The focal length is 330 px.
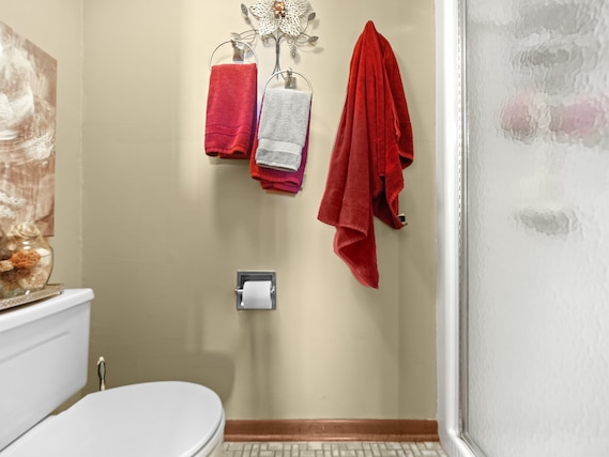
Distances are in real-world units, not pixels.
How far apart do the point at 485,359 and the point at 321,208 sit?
71 cm

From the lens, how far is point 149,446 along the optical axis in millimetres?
723

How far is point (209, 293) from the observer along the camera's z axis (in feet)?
4.41

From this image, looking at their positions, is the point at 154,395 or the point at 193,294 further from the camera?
the point at 193,294

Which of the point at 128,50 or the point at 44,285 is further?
the point at 128,50

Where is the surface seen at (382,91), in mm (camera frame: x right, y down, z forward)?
(281, -492, 1189)

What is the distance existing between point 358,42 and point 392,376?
4.31ft

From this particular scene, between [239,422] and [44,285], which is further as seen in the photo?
[239,422]

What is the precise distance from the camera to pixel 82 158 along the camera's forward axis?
53.2 inches

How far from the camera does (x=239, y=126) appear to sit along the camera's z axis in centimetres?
120

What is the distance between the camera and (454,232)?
3.97 feet

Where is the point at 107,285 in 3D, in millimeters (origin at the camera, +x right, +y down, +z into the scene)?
(-795, 229, 1348)

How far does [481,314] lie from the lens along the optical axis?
1064 mm

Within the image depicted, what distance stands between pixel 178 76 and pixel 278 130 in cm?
51

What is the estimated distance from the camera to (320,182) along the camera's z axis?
52.5 inches

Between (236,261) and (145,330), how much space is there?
460 millimetres

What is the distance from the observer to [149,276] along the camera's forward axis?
4.42 feet

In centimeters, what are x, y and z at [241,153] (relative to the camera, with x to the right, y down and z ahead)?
(-23, -27, 121)

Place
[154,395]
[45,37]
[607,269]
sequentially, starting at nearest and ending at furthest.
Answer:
1. [607,269]
2. [154,395]
3. [45,37]

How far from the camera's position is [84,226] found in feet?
4.43

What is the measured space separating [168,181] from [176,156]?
104mm

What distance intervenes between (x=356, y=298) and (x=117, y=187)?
42.0 inches

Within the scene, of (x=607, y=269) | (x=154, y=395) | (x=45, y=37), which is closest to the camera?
(x=607, y=269)
